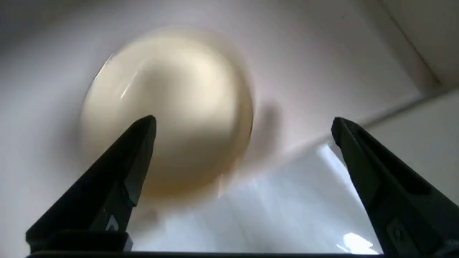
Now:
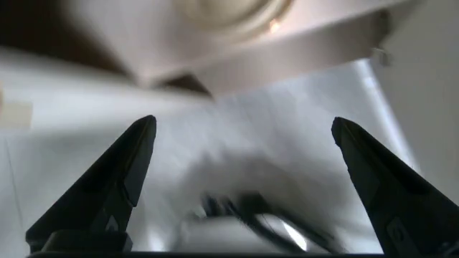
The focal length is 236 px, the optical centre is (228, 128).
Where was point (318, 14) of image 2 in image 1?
[294, 139]
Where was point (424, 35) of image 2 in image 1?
[436, 144]
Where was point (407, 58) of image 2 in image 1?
[406, 160]
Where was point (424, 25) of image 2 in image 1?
[435, 133]
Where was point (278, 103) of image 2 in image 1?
[248, 207]
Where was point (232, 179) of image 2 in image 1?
out of view
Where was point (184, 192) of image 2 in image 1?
out of view
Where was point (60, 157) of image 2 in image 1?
out of view
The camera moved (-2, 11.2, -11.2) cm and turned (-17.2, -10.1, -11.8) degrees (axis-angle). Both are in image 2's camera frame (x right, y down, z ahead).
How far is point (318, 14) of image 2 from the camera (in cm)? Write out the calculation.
In image 1: (294, 139)
Lens distortion: small
Without the rotation = (294, 139) rotated by (17.2, 10.1, 11.8) degrees = (347, 85)
Shift in y = 85 - 14 = 71 px
Pixels from centre = 85 - 128 = -43 px
Depth = (focal length * move down - pixels from centre * move ahead) / shift = (236 * 11.2 - (-43) * (-11.2)) / 71 = (2643.2 - 481.6) / 71 = 2161.6 / 71 = 30.4 cm
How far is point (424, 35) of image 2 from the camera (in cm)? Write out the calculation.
In image 1: (436, 144)
Lens distortion: small
Without the rotation = (436, 144) rotated by (17.2, 10.1, 11.8) degrees = (521, 125)
Shift in x = 521 - 424 = 97 px
Pixels from centre = 521 - 228 = 293 px
Depth = (focal length * move right - pixels from centre * move ahead) / shift = (236 * (-2) - 293 * (-11.2)) / 97 = (-472 - (-3281.6)) / 97 = 2809.6 / 97 = 29.0 cm
